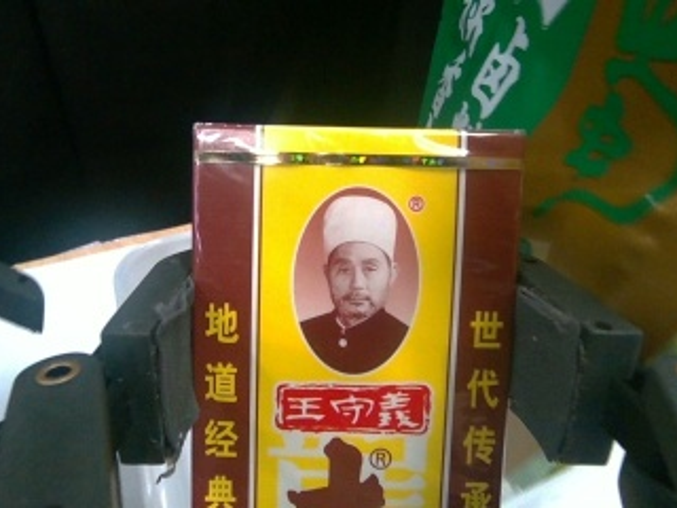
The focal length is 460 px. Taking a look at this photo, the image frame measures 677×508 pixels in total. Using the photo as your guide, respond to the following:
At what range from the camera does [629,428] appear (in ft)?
0.223

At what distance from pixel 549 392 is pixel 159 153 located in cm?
114.9

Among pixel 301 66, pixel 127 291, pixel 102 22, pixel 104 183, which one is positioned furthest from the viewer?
pixel 301 66

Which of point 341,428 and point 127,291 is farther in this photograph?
point 127,291

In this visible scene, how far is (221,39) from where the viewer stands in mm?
1019

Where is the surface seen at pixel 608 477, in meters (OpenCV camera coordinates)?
(0.128, 0.106, 0.228)

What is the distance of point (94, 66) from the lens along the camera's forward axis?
0.915 m

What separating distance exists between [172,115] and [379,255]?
43.34 inches

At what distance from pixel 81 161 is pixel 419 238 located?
1121 mm

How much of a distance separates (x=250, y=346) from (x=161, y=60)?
1.063m

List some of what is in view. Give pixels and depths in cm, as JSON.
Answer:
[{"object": "box", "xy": [354, 263], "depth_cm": 8.5}]

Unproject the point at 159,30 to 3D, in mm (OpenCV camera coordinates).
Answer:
(-379, -474, 943)

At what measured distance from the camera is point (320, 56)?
1179 millimetres

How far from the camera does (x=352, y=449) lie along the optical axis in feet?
0.286

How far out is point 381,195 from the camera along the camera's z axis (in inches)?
3.30

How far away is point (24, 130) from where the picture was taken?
907 millimetres

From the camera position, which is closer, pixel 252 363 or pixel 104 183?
pixel 252 363

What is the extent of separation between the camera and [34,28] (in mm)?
828
